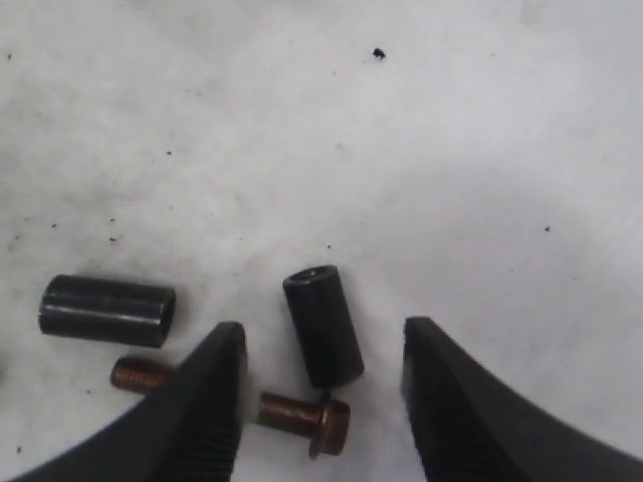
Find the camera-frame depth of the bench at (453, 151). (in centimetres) 16.5
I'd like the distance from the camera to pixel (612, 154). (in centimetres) 17.0
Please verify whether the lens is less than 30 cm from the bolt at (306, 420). Yes.
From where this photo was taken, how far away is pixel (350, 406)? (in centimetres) 16.7
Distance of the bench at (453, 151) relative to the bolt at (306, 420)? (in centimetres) 9.9
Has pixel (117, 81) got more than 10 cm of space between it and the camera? Yes.
